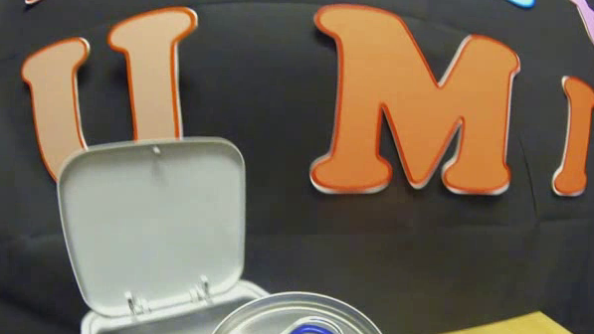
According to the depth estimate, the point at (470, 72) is 17.6 inches from the camera.
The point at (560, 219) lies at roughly 21.3 inches from the camera.
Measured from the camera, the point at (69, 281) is 17.4 inches away.
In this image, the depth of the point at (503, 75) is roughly 17.9 inches.
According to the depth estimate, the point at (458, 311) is 22.2 inches from the camera.
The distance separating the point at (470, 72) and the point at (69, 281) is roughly 31.8 inches.
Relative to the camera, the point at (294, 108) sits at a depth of 17.2 inches.
